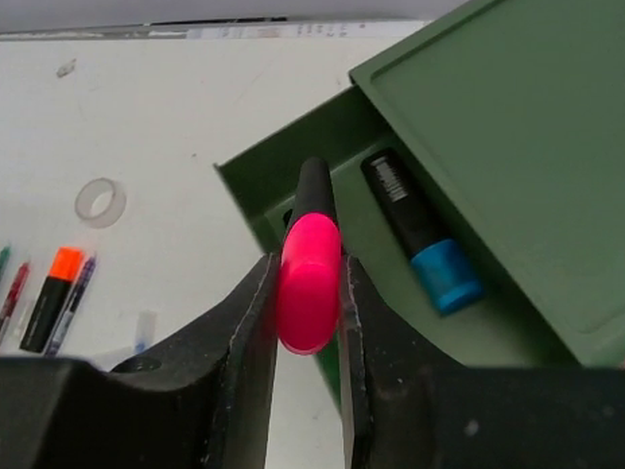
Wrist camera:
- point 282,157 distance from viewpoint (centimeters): 30.6
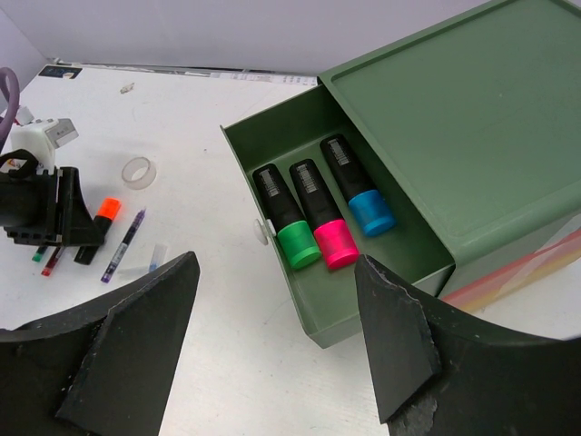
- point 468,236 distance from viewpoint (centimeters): 19.8
